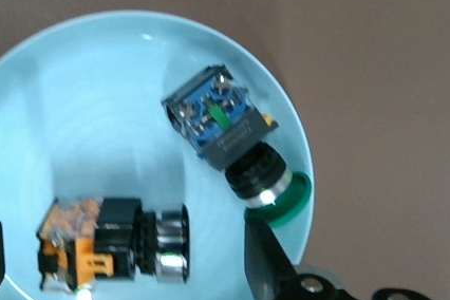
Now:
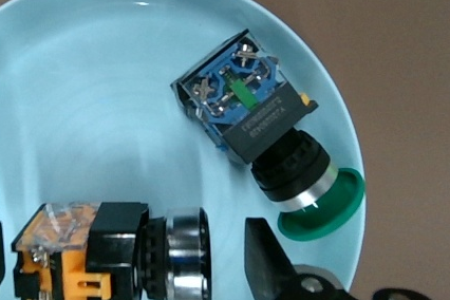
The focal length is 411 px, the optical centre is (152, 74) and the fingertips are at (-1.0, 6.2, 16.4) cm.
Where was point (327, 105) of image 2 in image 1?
[287, 122]
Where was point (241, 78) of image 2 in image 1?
[218, 104]
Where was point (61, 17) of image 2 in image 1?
[72, 47]
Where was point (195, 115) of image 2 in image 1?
[181, 132]
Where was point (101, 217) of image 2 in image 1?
[105, 210]
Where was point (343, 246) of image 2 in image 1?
[295, 233]
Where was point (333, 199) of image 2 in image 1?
[287, 197]
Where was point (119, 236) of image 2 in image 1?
[119, 227]
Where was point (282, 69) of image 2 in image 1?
[251, 96]
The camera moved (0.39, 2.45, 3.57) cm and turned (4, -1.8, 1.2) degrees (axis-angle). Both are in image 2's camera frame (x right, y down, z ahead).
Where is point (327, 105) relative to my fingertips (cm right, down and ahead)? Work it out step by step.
Match in image 1: (287, 122)
Lens distortion: small
Without the rotation = (287, 122) rotated by (-4, 1.8, -1.2) degrees = (304, 149)
Disparity in y = 149 - 105 = 44 px
Pixels from centre = 149 - 74 = 75 px
Depth = (focal length × move down - pixels from centre × move ahead) / disparity = (411 × 2.45 - 75 × 3.57) / 44 = (1006.95 - 267.75) / 44 = 739.2 / 44 = 16.8 cm
Right of the camera = (x - centre x) × depth / focal length = (327 - 152) × 16.8 / 411 = 7.2 cm
Down from the camera = (y - centre y) × depth / focal length = (105 - 74) × 16.8 / 411 = 1.3 cm
From the fingertips = (right, down, depth) - fingertips = (7.2, 1.3, 16.8) - (-1.0, 6.2, 16.4) = (8.2, -4.9, 0.4) cm
Would closing now pinch that exact spot? no
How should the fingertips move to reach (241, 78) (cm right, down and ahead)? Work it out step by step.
Match in image 1: (218, 104)
Lens distortion: small
Without the rotation = (218, 104) rotated by (-4, 1.8, -1.2) degrees = (233, 132)
Disparity in y = 132 - 78 = 54 px
Pixels from centre = 132 - 74 = 58 px
Depth = (focal length × move down - pixels from centre × move ahead) / disparity = (411 × 2.45 - 58 × 3.57) / 54 = (1006.95 - 207.06) / 54 = 799.89 / 54 = 14.8 cm
Right of the camera = (x - centre x) × depth / focal length = (241 - 152) × 14.8 / 411 = 3.2 cm
Down from the camera = (y - centre y) × depth / focal length = (78 - 74) × 14.8 / 411 = 0.1 cm
From the fingertips = (right, down, depth) - fingertips = (3.2, 0.1, 14.8) - (-1.0, 6.2, 16.4) = (4.2, -6.1, -1.6) cm
Would closing now pinch that exact spot? no
